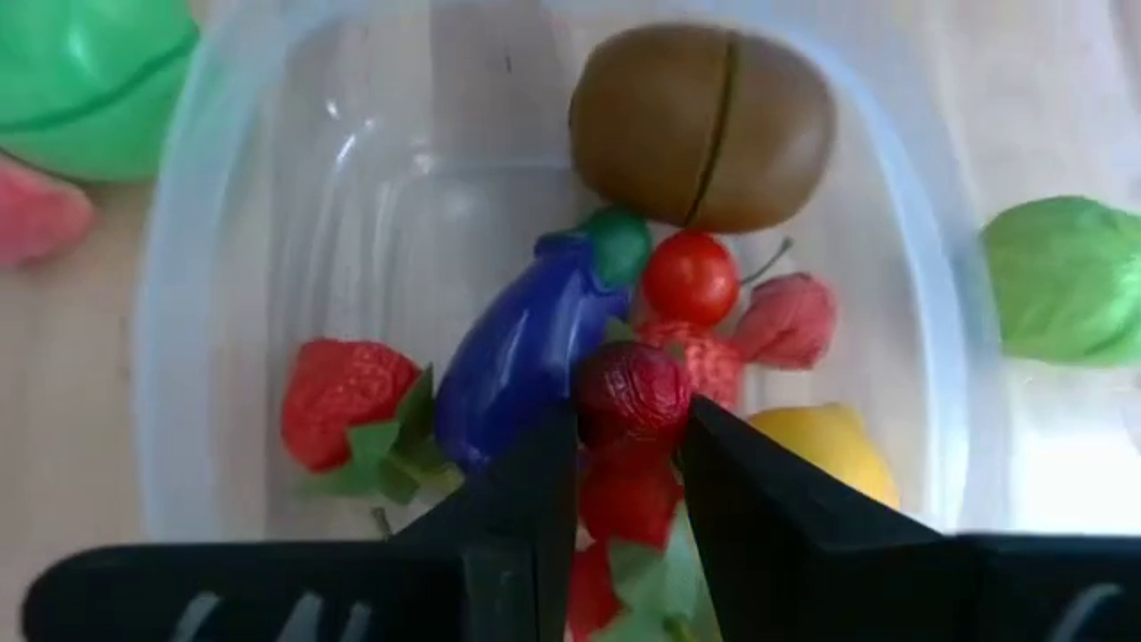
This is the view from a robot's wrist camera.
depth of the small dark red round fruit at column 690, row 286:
134 millimetres
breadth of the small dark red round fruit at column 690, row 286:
23 millimetres
